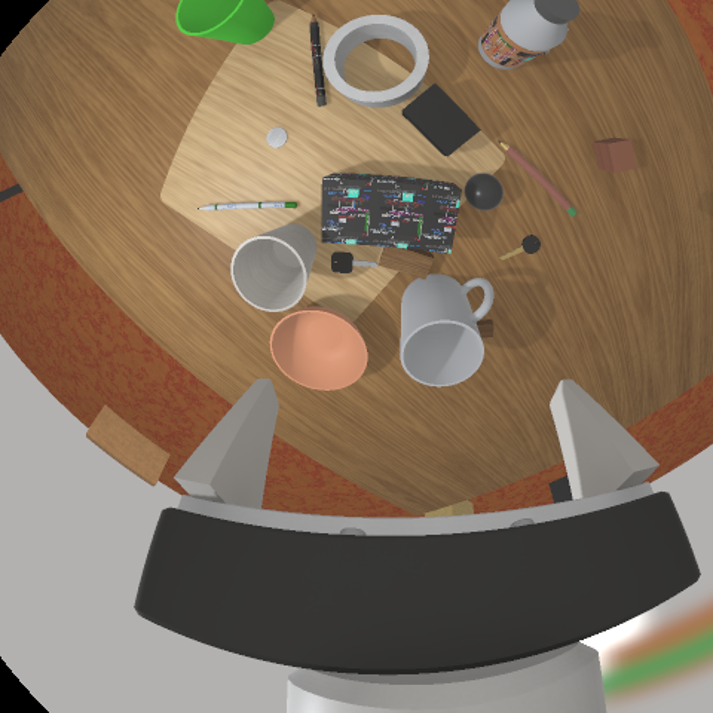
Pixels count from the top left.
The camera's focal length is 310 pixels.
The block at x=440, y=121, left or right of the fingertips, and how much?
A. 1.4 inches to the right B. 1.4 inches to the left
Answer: A
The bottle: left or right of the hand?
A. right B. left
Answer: A
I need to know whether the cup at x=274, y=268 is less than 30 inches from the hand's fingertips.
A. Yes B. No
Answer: A
